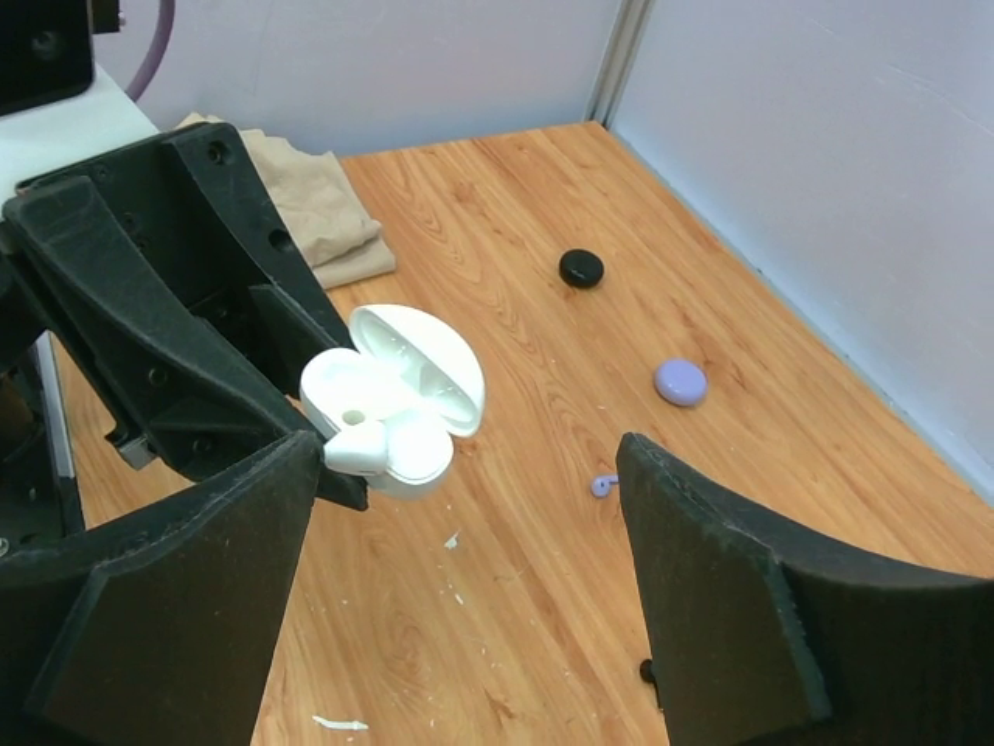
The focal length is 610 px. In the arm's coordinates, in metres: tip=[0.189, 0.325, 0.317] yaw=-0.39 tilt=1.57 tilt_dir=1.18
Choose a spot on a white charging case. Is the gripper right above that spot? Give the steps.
White charging case: at (412, 376)
Where the gripper would land: (390, 706)
Error right in the picture ≈ -0.015 m, ignoring height (the point only appears right of the landing spot because of the viewpoint)
Error up in the picture ≈ 0.025 m
Picture right, in the arm's axes = (cos(yaw), sin(yaw)) = (cos(-0.39), sin(-0.39)) = (0.925, -0.380)
Picture up, in the arm's axes = (-sin(yaw), cos(yaw)) = (0.380, 0.925)
Move = error right * picture right + error up * picture up = -0.015 * (0.925, -0.380) + 0.025 * (0.380, 0.925) = (-0.004, 0.029) m
New position = tip + move = (0.189, 0.325) + (-0.004, 0.029) = (0.185, 0.354) m
Distance to move = sqrt((-0.004)^2 + 0.029^2) = 0.029 m
Lined up (within 0.02 m)? 0.029 >= 0.02, so no
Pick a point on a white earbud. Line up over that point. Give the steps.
White earbud: at (357, 451)
Where the gripper would land: (390, 706)
Error right in the picture ≈ -0.027 m
Error up in the picture ≈ 0.004 m
Picture right, in the arm's axes = (cos(yaw), sin(yaw)) = (cos(-0.39), sin(-0.39)) = (0.925, -0.380)
Picture up, in the arm's axes = (-sin(yaw), cos(yaw)) = (0.380, 0.925)
Move = error right * picture right + error up * picture up = -0.027 * (0.925, -0.380) + 0.004 * (0.380, 0.925) = (-0.023, 0.014) m
New position = tip + move = (0.189, 0.325) + (-0.023, 0.014) = (0.166, 0.339) m
Distance to move = sqrt((-0.023)^2 + 0.014^2) = 0.027 m
Lined up before moving (within 0.02 m)? 0.027 >= 0.02, so no
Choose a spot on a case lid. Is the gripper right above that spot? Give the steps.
Case lid: at (406, 338)
Where the gripper would land: (390, 706)
Error right in the picture ≈ -0.018 m, ignoring height (the point only appears right of the landing spot because of the viewpoint)
Error up in the picture ≈ 0.030 m
Picture right, in the arm's axes = (cos(yaw), sin(yaw)) = (cos(-0.39), sin(-0.39)) = (0.925, -0.380)
Picture up, in the arm's axes = (-sin(yaw), cos(yaw)) = (0.380, 0.925)
Move = error right * picture right + error up * picture up = -0.018 * (0.925, -0.380) + 0.030 * (0.380, 0.925) = (-0.005, 0.035) m
New position = tip + move = (0.189, 0.325) + (-0.005, 0.035) = (0.184, 0.360) m
Distance to move = sqrt((-0.005)^2 + 0.035^2) = 0.035 m
Lined up (within 0.02 m)? 0.035 >= 0.02, so no
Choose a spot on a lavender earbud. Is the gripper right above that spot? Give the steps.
Lavender earbud: at (601, 482)
Where the gripper would land: (390, 706)
Error right in the picture ≈ 0.155 m
Error up in the picture ≈ 0.167 m
Picture right, in the arm's axes = (cos(yaw), sin(yaw)) = (cos(-0.39), sin(-0.39)) = (0.925, -0.380)
Picture up, in the arm's axes = (-sin(yaw), cos(yaw)) = (0.380, 0.925)
Move = error right * picture right + error up * picture up = 0.155 * (0.925, -0.380) + 0.167 * (0.380, 0.925) = (0.207, 0.096) m
New position = tip + move = (0.189, 0.325) + (0.207, 0.096) = (0.396, 0.421) m
Distance to move = sqrt(0.207^2 + 0.096^2) = 0.228 m
Lined up (within 0.02 m)? 0.228 >= 0.02, so no
